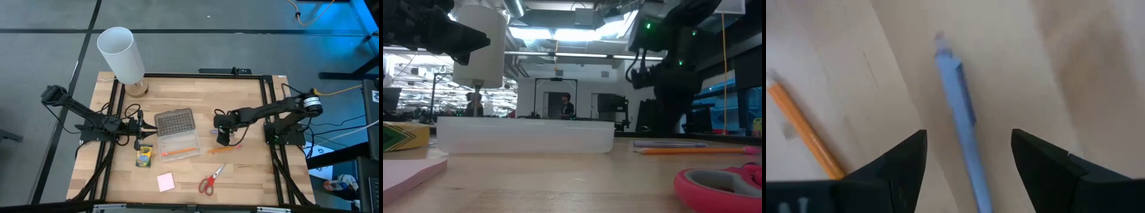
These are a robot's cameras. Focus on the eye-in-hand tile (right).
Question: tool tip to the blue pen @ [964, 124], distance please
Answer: The gap is 16 mm.

